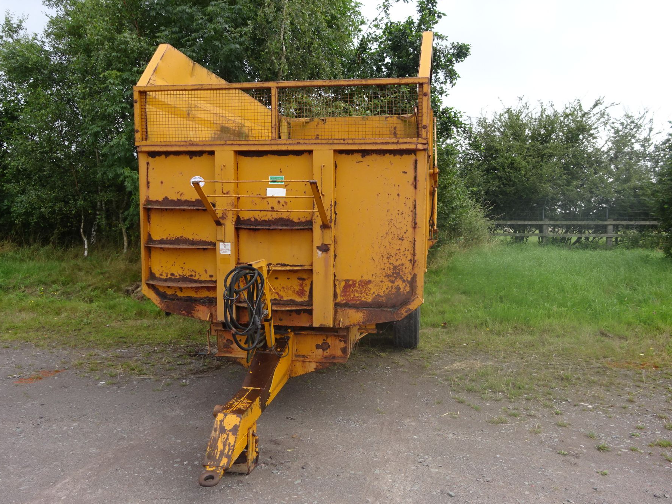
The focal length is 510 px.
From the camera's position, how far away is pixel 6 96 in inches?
491

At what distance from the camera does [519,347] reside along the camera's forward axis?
5957 mm

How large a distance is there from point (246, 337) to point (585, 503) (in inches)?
90.6

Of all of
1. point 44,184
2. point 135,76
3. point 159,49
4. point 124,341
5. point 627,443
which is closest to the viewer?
point 627,443

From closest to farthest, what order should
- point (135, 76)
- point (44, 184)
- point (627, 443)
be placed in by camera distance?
1. point (627, 443)
2. point (135, 76)
3. point (44, 184)

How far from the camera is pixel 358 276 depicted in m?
3.77

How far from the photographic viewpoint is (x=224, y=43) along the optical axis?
28.1ft

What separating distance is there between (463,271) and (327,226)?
671 centimetres

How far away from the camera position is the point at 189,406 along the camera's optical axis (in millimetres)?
4243

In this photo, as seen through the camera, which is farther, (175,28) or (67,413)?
(175,28)

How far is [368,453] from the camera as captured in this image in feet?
11.1

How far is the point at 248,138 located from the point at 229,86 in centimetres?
71

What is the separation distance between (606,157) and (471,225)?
21.8 feet

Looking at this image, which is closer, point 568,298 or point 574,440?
point 574,440

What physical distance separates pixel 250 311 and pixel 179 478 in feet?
3.52

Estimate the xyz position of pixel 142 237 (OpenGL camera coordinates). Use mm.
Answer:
(-1559, 118, -4082)

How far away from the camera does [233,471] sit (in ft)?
9.96

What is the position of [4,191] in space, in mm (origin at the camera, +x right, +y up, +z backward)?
(-7568, 1375, -11587)

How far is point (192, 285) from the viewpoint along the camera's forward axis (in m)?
3.98

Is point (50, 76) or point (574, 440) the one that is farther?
point (50, 76)

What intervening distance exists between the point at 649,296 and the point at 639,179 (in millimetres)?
9842

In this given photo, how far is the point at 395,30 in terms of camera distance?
10.3 meters

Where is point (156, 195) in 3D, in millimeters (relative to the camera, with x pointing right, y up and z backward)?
(-1401, 439, -3968)
